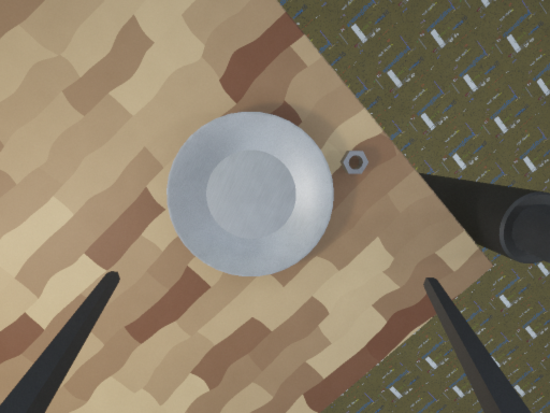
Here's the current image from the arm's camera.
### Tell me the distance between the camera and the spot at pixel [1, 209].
Approx. 360 mm.

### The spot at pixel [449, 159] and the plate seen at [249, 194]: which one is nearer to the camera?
The plate seen at [249, 194].

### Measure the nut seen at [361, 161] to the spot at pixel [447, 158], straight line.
Approx. 1074 mm.

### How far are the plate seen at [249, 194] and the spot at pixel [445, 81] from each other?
Approx. 1166 mm.

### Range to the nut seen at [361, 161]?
Approx. 368 mm.

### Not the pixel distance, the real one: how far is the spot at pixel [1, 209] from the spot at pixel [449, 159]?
Approx. 1358 mm.

